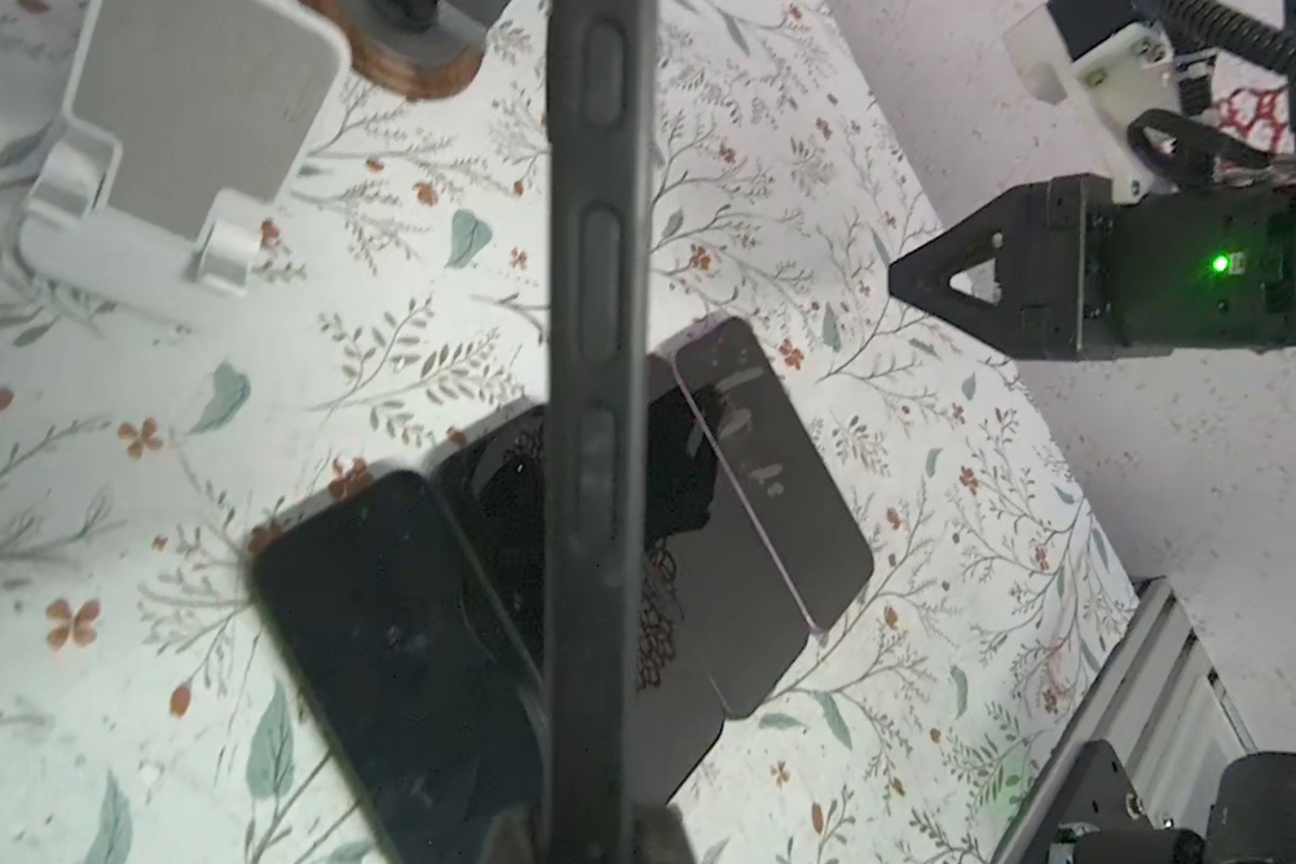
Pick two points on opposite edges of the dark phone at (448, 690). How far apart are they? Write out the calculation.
Real span ≈ 7.0 cm
Edge pixels: (337, 749), (522, 652)
Span in pixels = sqrt((522 - 337)^2 + (749 - 652)^2) = 209 px
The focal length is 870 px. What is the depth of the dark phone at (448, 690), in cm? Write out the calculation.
Depth = focal length * real span / span in pixels = 870 * 7.0 / 209 = 29.1 cm
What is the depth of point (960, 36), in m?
0.707
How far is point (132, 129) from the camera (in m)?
0.261
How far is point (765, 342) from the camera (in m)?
0.488
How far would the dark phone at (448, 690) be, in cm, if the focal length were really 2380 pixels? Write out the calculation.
Depth = focal length * real span / span in pixels = 2380 * 7.0 / 209 = 79.7 cm
